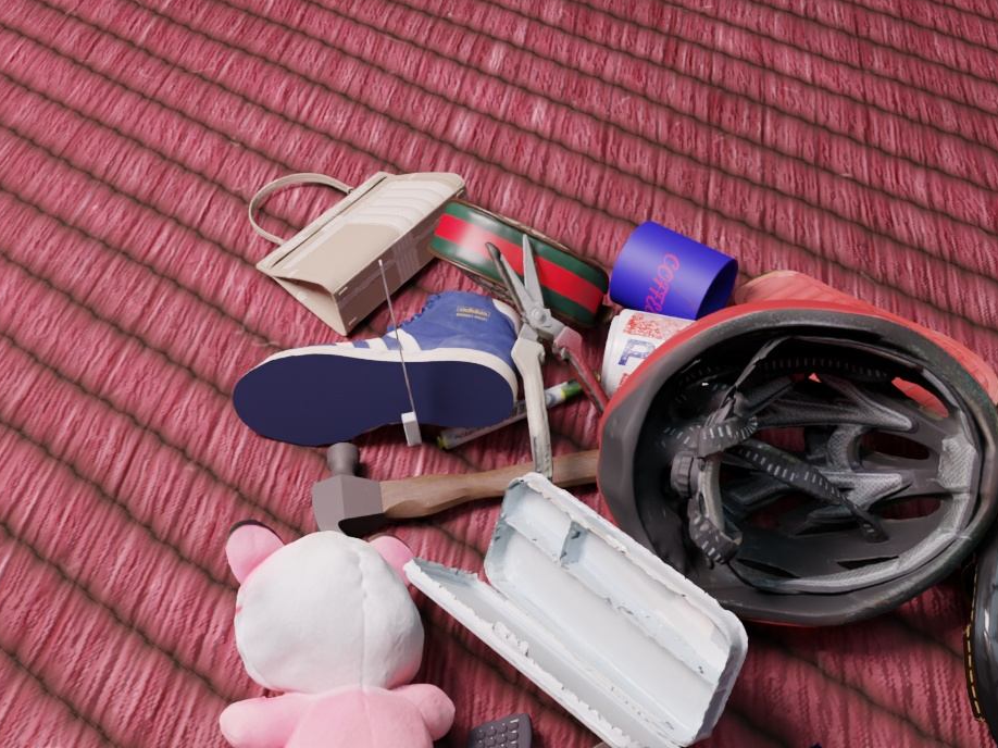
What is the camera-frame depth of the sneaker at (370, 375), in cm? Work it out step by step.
Opposite edges: (234, 386), (511, 353)
True size parallel to the image plane ≈ 22.7 cm
Size in pixels = √((511 - 234)² + (386 - 353)²) = 279 px
Focal length ≈ 1000 px
Depth = focal length · true size / size in pixels = 1000 · 22.7 / 279 = 81.4 cm
